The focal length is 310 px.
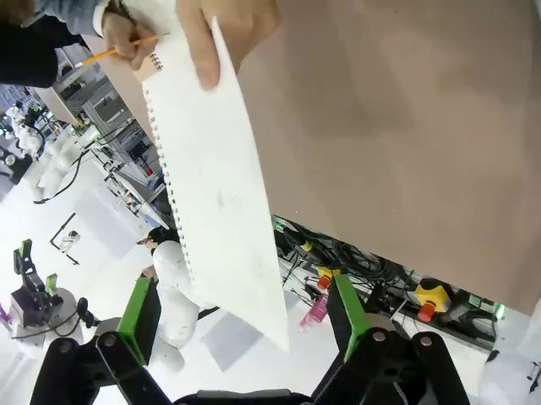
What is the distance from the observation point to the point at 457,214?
30.5 centimetres

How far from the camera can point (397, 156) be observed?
1.007 ft

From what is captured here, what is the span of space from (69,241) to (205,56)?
2532 millimetres

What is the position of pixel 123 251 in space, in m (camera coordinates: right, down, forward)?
(-1.218, 0.345, 2.322)

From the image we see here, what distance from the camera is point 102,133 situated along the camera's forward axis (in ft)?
6.128

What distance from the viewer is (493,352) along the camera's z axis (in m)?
0.428

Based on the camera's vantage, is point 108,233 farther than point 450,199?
Yes

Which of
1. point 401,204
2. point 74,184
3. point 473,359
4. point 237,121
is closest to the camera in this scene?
point 237,121

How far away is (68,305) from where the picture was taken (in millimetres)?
563

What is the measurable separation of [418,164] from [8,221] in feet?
9.136

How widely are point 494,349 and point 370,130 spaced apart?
491 mm

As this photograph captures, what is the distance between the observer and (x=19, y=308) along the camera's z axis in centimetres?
42.5

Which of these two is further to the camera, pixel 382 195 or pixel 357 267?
pixel 357 267

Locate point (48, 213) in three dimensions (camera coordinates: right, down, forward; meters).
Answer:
(-1.783, 0.030, 2.004)

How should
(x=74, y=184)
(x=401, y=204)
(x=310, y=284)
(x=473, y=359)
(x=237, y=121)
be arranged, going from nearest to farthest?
(x=237, y=121)
(x=401, y=204)
(x=473, y=359)
(x=310, y=284)
(x=74, y=184)

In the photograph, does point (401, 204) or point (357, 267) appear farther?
point (357, 267)

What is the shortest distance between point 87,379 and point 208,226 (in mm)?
167

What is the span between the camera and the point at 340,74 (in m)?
0.274

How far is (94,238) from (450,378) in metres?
2.612

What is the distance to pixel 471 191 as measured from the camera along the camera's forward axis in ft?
0.882

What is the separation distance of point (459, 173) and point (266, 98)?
0.808 feet

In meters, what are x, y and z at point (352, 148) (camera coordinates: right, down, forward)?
(0.095, -0.071, 0.347)

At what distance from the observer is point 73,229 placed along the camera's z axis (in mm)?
2118
